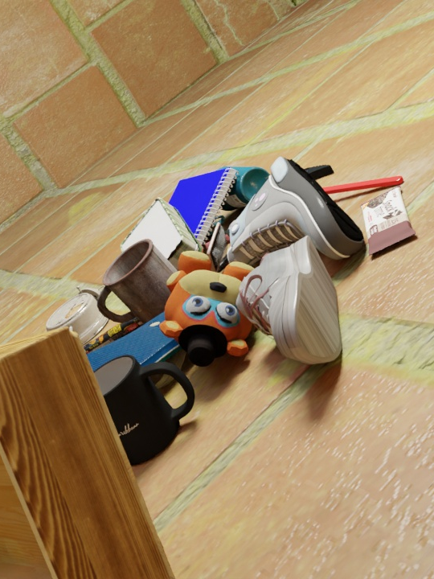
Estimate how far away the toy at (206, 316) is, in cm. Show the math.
Edge pixels: (201, 252), (201, 366)
True span parallel to the image plane: about 13.3 cm
Apparent span = 366 - 252 = 114 px
Focal length: about 740 px
Distance from the camera = focal length * true span / apparent span = 740 * 13.3 / 114 = 86.3 cm
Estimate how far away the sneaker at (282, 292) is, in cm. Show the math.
Edge pixels: (265, 254), (322, 364)
True span parallel to the image plane: about 12.7 cm
Apparent span = sqrt((322 - 265)^2 + (364 - 254)^2) = 124 px
Distance from the camera = focal length * true span / apparent span = 740 * 12.7 / 124 = 75.8 cm
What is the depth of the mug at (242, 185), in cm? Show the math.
Edge pixels: (222, 208), (266, 170)
True span parallel to the image plane: about 9.7 cm
Apparent span = sqrt((266 - 222)^2 + (208 - 170)^2) = 58 px
Distance from the camera = focal length * true span / apparent span = 740 * 9.7 / 58 = 123.8 cm
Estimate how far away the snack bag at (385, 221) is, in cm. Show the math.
Edge pixels: (376, 196), (392, 245)
True span parallel to the image plane: about 6.2 cm
Apparent span = sqrt((392 - 376)^2 + (245 - 196)^2) = 52 px
Distance from the camera = focal length * true span / apparent span = 740 * 6.2 / 52 = 88.2 cm
